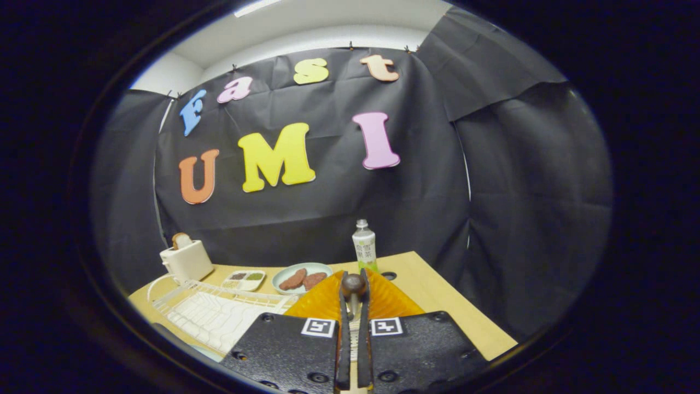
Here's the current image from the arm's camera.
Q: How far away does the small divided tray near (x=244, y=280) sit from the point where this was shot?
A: 47.5 centimetres
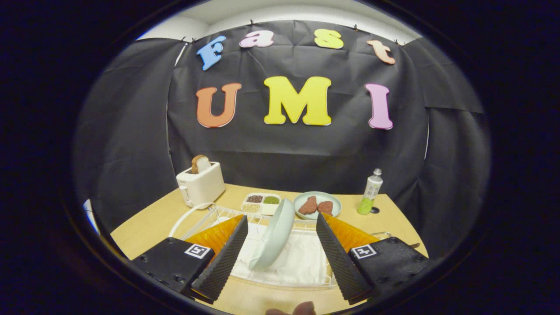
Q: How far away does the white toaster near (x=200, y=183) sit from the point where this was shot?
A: 47.6 centimetres
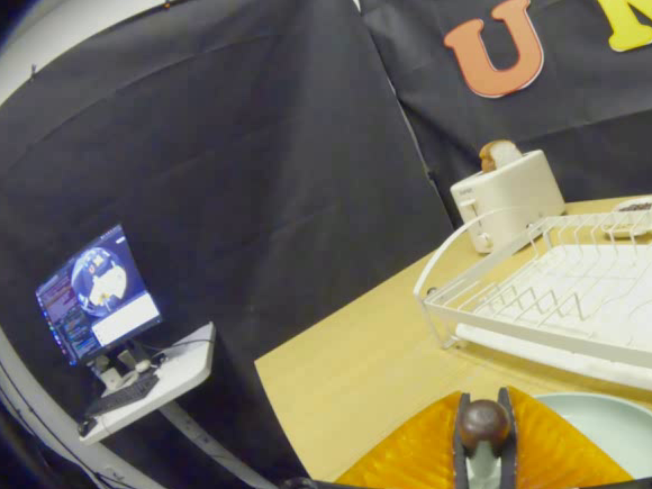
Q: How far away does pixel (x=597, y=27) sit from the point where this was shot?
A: 49.7 centimetres
